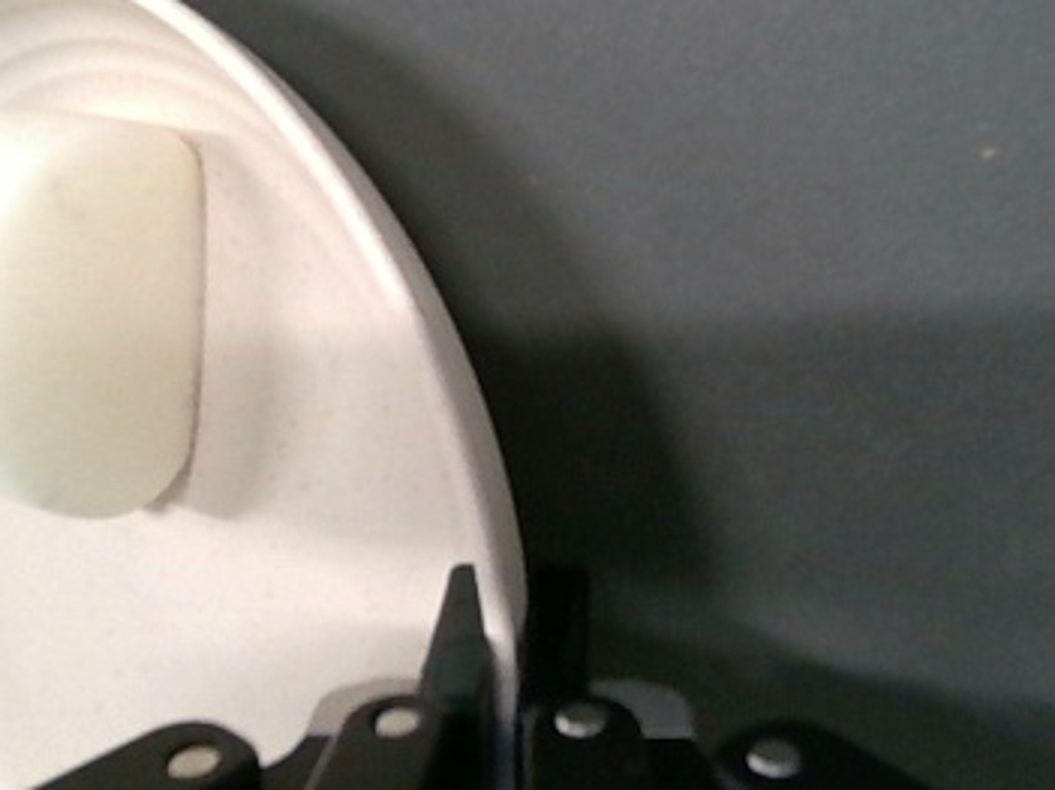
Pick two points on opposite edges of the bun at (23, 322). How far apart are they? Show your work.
Actual size ≈ 5.7 cm
Endpoints: (16, 497), (32, 113)
Size in pixels = √((32 − 16)² + (497 − 113)²) = 384 px
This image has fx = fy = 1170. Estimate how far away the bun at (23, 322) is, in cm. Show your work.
Depth = focal length × actual size / size in pixels = 1170 × 5.7 / 384 = 17.4 cm
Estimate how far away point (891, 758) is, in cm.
14.4
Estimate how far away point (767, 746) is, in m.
0.110
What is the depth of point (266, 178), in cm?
17.8
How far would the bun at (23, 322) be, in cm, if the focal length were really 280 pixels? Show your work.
Depth = focal length × actual size / size in pixels = 280 × 5.7 / 384 = 4.2 cm
